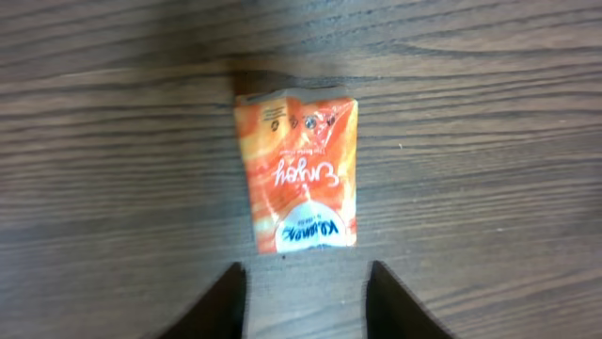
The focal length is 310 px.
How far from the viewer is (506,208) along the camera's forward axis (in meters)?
0.187

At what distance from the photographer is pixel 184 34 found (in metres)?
0.129

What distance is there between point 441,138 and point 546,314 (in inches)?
7.44

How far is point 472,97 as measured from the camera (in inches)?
6.05

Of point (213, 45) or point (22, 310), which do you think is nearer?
point (213, 45)

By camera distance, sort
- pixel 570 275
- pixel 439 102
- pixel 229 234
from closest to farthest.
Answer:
pixel 439 102 → pixel 229 234 → pixel 570 275

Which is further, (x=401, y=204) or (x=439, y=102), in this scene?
(x=401, y=204)

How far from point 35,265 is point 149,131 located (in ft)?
0.359

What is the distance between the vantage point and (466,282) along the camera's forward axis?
211 mm

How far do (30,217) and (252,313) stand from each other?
0.452 ft

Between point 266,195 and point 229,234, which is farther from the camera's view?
point 229,234

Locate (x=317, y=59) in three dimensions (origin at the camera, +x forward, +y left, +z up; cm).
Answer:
(13.9, -0.7, 5.0)

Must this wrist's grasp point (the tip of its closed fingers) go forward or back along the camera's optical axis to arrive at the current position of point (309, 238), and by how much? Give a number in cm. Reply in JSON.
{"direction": "forward", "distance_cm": 5.2}

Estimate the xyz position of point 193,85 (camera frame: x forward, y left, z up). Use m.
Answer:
(0.138, 0.049, 0.039)

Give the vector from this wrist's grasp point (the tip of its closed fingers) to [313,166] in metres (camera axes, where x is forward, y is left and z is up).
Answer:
(0.035, -0.006, 0.036)

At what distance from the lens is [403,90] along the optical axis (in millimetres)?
149

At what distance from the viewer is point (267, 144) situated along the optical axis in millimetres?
124

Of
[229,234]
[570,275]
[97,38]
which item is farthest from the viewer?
[570,275]

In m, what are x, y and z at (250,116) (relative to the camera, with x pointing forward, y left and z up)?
(0.120, 0.020, 0.021)

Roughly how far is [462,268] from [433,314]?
44 millimetres

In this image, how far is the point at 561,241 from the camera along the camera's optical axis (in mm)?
203

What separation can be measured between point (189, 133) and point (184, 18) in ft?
0.165

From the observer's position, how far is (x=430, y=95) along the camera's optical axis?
15.1cm

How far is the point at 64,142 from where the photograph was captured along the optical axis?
0.144 meters

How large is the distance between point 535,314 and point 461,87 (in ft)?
0.661

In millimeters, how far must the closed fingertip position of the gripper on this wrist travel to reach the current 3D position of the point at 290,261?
96

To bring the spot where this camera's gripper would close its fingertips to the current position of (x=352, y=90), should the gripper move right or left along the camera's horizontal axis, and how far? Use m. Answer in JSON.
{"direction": "right", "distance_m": 0.025}
